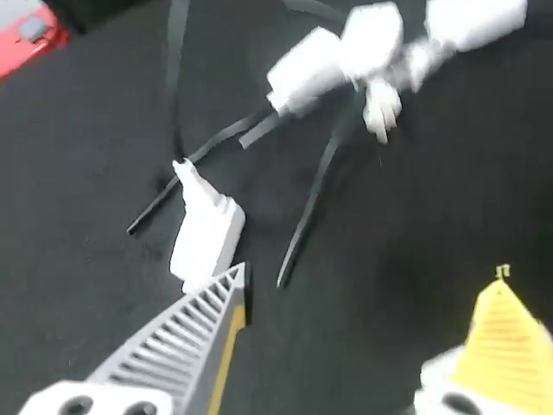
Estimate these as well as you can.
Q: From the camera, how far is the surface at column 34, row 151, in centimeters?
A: Maybe 32.8 centimeters.
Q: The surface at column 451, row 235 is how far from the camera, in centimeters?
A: About 19.0 centimeters from the camera.
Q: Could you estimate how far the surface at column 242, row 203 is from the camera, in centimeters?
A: It's 24.4 centimeters away.
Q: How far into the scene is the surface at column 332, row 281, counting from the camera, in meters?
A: It's roughly 0.202 meters from the lens.
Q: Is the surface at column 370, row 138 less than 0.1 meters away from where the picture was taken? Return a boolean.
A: false
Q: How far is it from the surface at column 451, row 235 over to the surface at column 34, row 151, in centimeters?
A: It comes to 31.9 centimeters.
